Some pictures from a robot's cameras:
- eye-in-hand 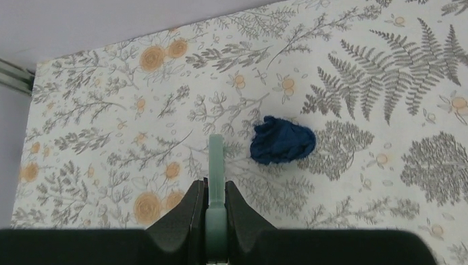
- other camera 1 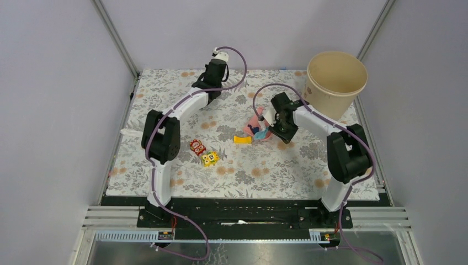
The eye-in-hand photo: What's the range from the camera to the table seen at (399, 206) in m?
0.261 m
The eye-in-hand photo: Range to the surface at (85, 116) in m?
0.415 m
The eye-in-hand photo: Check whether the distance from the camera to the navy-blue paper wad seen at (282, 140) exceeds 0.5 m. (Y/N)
N
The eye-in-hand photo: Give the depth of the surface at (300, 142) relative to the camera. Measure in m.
0.288 m
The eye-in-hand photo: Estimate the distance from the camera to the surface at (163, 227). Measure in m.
0.081 m
